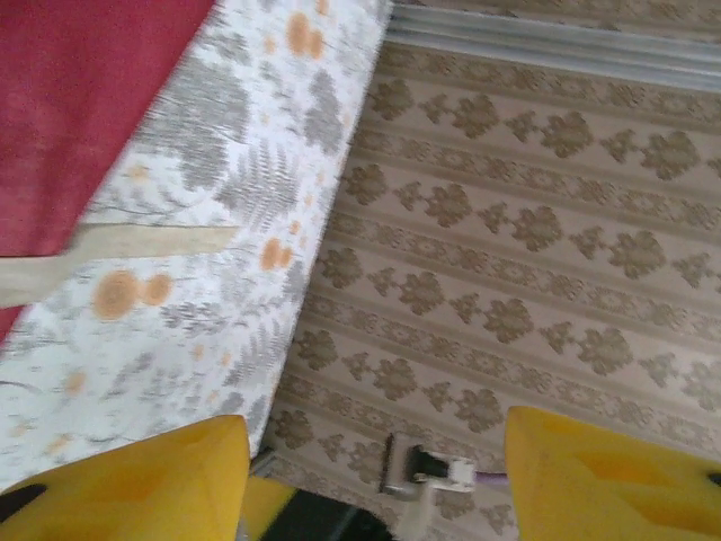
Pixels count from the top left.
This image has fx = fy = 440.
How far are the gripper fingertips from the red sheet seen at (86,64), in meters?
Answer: about 0.231 m
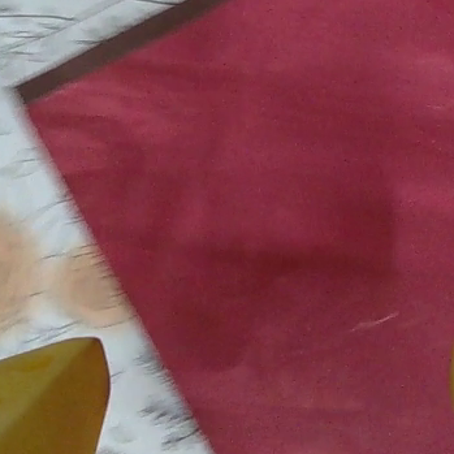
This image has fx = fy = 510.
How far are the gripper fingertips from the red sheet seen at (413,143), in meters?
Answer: about 0.088 m
